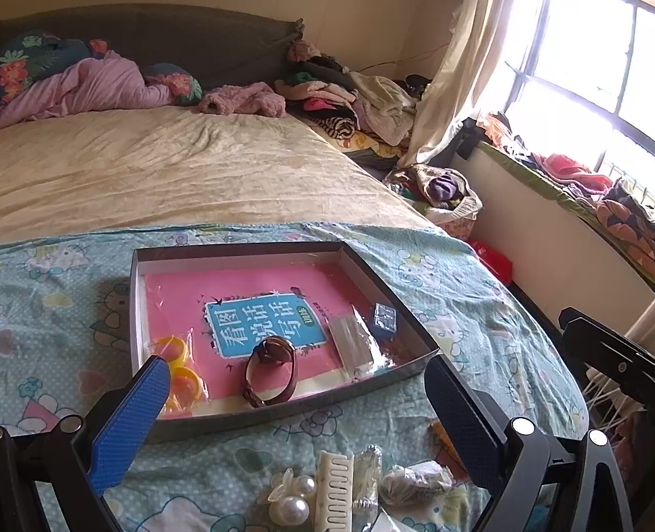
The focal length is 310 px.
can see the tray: Y
